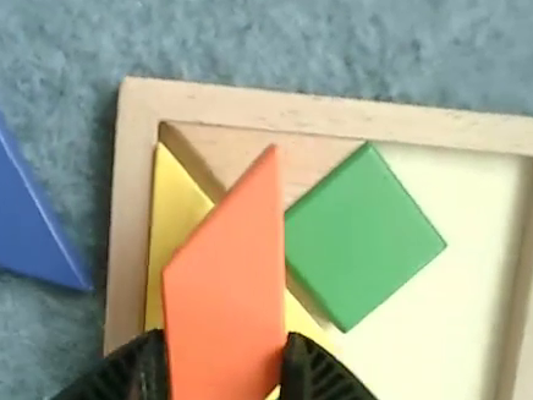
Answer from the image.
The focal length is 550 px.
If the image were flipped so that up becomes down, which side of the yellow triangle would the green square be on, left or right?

Right.

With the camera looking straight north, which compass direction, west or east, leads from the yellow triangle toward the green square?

East.

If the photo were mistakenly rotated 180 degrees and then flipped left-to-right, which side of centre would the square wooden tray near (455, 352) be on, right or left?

Right.

